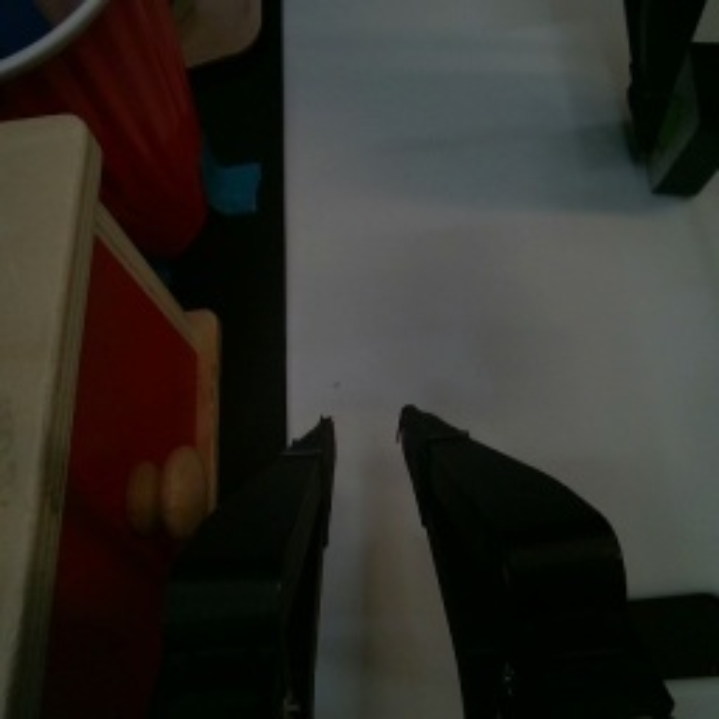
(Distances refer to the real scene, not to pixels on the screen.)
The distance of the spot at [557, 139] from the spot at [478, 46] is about two inches.
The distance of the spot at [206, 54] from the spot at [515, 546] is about nine inches.
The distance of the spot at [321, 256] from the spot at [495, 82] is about four inches.
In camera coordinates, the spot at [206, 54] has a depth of nine inches.
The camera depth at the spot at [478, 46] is nine inches.
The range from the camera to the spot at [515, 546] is three inches.
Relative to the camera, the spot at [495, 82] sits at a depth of eight inches.
